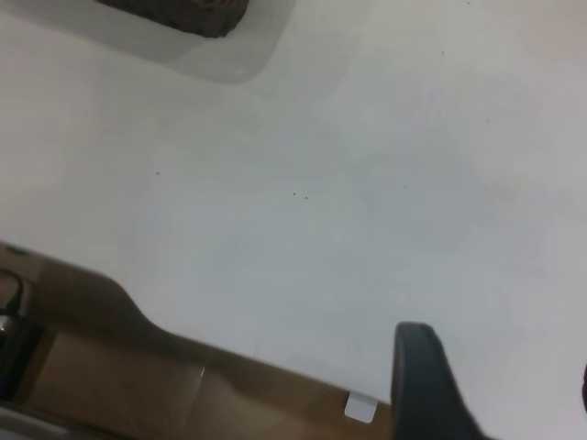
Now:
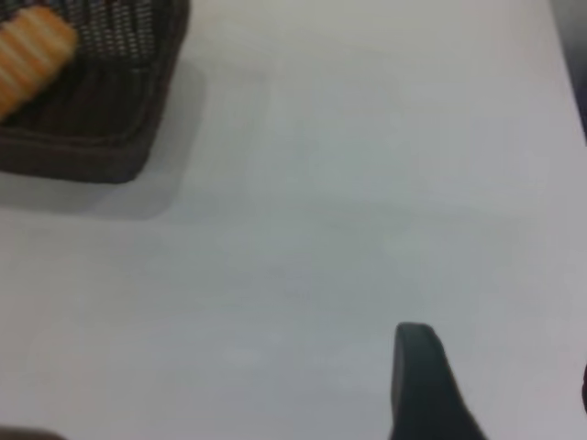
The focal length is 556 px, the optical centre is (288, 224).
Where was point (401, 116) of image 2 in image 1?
[537, 21]
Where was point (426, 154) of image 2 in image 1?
[555, 73]
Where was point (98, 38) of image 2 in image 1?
out of view
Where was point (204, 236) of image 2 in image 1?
[288, 116]
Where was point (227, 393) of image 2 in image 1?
[281, 283]
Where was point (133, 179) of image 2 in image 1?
[225, 35]
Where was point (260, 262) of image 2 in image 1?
[342, 158]
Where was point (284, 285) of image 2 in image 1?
[362, 188]
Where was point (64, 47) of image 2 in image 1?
out of view
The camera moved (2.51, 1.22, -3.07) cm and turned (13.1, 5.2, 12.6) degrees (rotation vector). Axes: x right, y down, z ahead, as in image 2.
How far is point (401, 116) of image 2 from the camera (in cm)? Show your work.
Same point in image 1: (537, 21)
Lens distortion: small
Corrected for the turn = (537, 21) rotated by (-13.1, -5.2, -12.6) degrees = (434, 121)
Shift in x = 434 − 401 = 33 px
Pixels from centre = 434 − 288 = 146 px
Depth = (focal length × move right − pixels from centre × move ahead) / shift = (556 × 2.51 − 146 × (-3.07)) / 33 = (1395.56 − (-448.22)) / 33 = 1843.78 / 33 = 55.9 cm
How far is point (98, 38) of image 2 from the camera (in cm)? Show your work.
Same point in image 1: out of view, so can't triangulate
Estimated depth ≈ 54.7 cm
